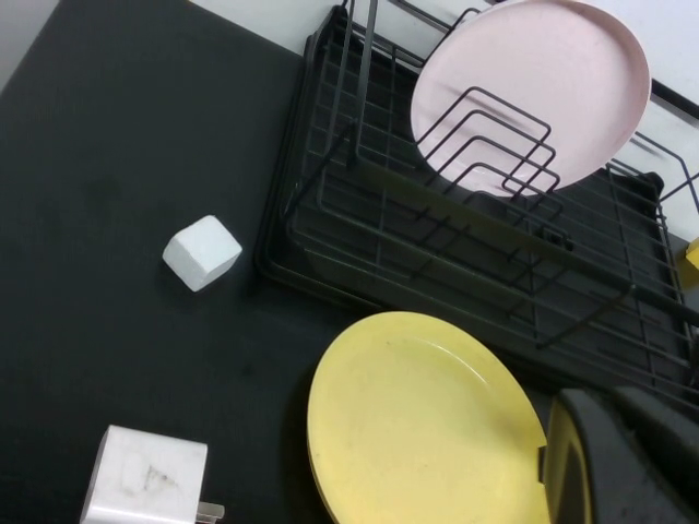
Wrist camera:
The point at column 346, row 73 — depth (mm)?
625 millimetres
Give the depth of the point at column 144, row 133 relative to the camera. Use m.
0.511 metres
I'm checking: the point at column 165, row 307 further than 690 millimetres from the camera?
no
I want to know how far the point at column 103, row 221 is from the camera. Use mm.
451 millimetres
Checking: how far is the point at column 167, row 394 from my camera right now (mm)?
406 millimetres
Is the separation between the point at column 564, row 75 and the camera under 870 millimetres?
yes
